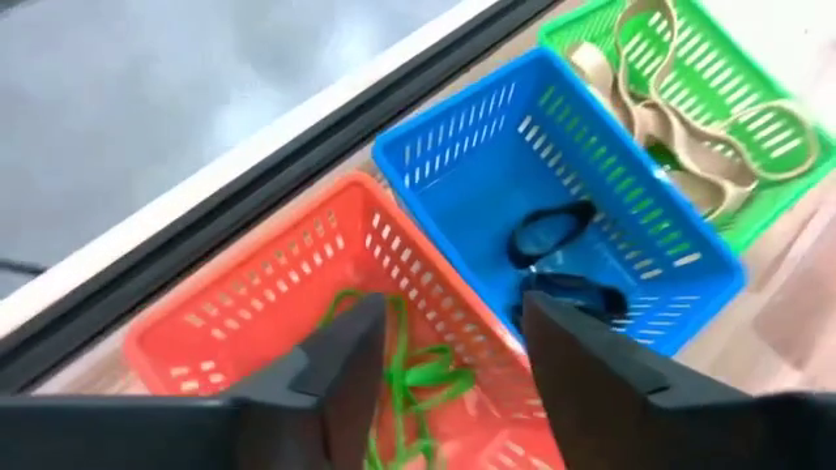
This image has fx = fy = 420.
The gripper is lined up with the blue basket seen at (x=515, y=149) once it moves 47 mm to the right and 18 mm up.
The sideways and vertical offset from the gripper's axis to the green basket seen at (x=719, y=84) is 173 mm to the right and 57 mm up.
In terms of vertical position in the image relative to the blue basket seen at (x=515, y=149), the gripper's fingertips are further down.
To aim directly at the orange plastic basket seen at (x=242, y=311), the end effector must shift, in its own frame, down.
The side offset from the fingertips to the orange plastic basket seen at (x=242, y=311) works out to 90 mm to the left.
